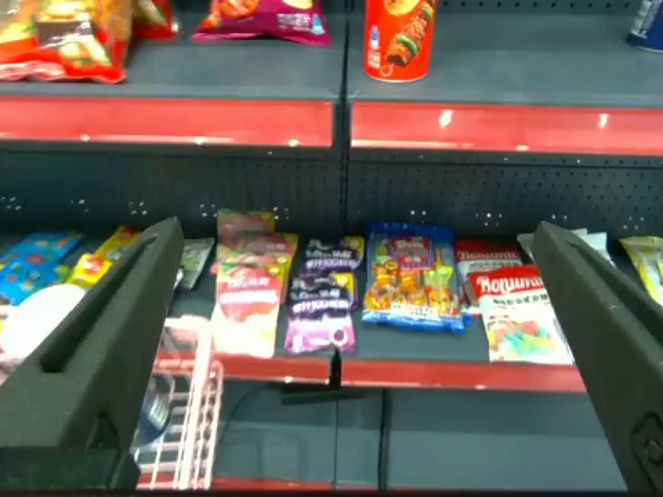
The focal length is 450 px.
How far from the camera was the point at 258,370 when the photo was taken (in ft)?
2.279

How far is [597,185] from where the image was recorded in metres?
0.812

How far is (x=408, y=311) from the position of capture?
70.6 cm

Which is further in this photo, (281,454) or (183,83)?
(281,454)

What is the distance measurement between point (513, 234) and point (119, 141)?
2.429 feet

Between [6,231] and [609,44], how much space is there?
3.593 ft

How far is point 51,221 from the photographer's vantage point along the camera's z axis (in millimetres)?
909

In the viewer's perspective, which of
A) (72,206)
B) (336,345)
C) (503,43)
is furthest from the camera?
(72,206)

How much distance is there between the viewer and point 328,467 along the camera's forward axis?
95.8 cm

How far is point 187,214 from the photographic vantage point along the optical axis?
88.4cm

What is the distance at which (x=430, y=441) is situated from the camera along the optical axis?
995 mm

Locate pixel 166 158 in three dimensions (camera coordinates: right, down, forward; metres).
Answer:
(-0.294, -0.162, 0.802)

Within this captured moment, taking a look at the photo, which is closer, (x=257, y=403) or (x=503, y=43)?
(x=503, y=43)

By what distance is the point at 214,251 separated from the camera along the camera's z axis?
0.877 meters

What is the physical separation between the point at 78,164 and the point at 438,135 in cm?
70.2

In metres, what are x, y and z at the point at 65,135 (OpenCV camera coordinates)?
(-0.257, -0.109, 0.432)

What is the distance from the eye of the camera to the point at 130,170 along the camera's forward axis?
824mm

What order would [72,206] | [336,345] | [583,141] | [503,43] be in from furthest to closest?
1. [72,206]
2. [336,345]
3. [503,43]
4. [583,141]

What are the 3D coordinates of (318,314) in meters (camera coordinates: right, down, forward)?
(-0.018, 0.108, 0.723)

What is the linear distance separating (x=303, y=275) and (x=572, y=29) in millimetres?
532

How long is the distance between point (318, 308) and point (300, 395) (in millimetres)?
394

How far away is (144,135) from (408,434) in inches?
33.99
